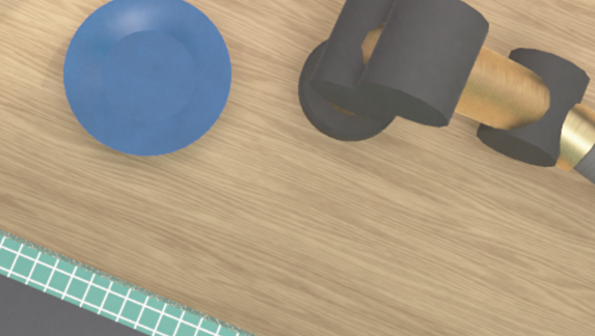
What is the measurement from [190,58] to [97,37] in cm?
10.8

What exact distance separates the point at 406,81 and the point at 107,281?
0.413 metres

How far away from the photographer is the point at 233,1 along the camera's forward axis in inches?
47.73

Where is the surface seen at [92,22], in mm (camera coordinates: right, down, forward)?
(-232, -166, 1180)

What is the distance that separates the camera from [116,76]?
1.185 meters

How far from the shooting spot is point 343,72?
3.283 feet

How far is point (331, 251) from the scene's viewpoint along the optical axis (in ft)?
3.878

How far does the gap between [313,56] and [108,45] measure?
234mm

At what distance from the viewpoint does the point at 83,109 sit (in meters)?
1.167

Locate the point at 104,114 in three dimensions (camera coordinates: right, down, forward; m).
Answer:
(-0.218, -0.060, 1.173)

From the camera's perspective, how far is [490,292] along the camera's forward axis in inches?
46.85

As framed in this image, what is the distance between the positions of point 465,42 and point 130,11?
1.396 ft

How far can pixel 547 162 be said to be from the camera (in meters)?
1.132

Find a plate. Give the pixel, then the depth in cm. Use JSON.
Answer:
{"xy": [146, 74], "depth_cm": 118.9}

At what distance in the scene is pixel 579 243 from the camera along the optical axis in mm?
1206
